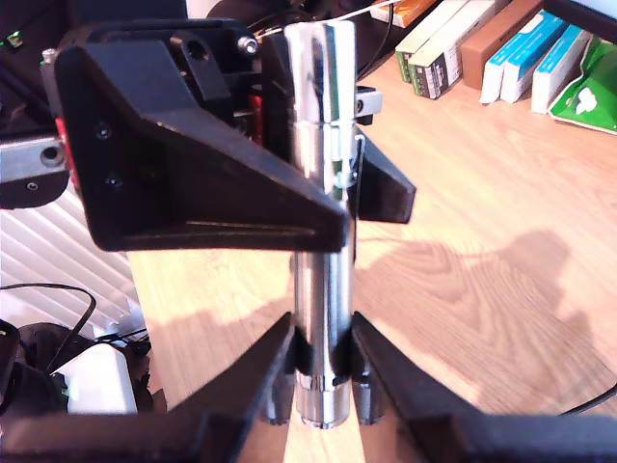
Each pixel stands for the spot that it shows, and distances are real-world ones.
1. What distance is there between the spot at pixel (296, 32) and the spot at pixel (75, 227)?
1047 mm.
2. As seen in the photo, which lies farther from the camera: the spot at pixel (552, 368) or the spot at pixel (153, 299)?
The spot at pixel (153, 299).
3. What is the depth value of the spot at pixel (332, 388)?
119 mm.
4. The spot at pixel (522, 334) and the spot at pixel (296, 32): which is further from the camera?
The spot at pixel (522, 334).
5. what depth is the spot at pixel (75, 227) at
1000 mm.
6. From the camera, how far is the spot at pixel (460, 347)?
357 mm.
